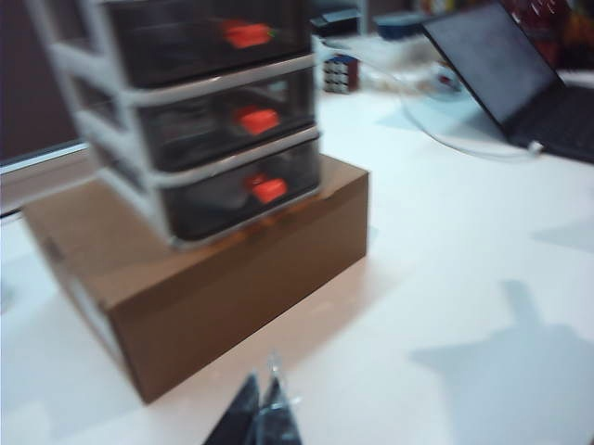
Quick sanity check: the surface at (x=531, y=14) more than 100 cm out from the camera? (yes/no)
no
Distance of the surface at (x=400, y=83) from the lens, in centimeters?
Somewhere near 83.6 cm.
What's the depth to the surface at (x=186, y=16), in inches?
8.6 in, roughly.
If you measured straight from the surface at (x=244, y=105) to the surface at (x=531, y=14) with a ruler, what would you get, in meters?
Around 0.749 m, point to point.
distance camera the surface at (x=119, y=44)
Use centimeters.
20.6 cm, roughly.
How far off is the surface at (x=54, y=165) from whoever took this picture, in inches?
Roughly 23.5 in from the viewpoint.
